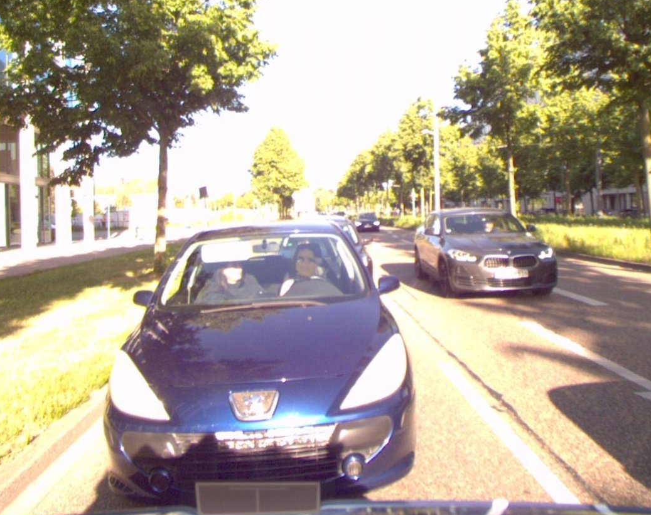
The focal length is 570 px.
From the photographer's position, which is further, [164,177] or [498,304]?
[164,177]

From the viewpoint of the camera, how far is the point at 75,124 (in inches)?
492

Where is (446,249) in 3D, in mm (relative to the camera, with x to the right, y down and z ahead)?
(2082, -170, 10111)

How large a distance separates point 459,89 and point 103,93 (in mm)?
17654

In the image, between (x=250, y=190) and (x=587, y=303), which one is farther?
(x=250, y=190)

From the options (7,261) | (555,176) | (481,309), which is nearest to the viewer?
(481,309)

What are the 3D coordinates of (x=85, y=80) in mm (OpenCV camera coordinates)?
(-4806, -3530, 11016)

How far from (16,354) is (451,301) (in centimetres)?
673

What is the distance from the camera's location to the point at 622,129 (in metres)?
34.8

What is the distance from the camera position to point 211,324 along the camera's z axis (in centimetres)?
456

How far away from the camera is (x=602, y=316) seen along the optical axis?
339 inches

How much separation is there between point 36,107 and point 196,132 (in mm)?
3972

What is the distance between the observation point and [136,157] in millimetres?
16531

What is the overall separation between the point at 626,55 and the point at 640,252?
15.5ft

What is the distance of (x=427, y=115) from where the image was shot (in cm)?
4423

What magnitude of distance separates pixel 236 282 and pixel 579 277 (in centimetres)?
1040

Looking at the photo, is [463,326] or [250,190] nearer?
[463,326]

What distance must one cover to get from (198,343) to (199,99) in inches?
422

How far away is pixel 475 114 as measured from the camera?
25.2 metres

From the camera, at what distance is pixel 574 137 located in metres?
41.6

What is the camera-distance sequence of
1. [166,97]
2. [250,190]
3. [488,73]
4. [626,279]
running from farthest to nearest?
[250,190]
[488,73]
[166,97]
[626,279]

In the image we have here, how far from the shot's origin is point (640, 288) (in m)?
11.0

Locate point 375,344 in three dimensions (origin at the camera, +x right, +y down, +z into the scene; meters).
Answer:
(0.28, 0.50, 3.41)
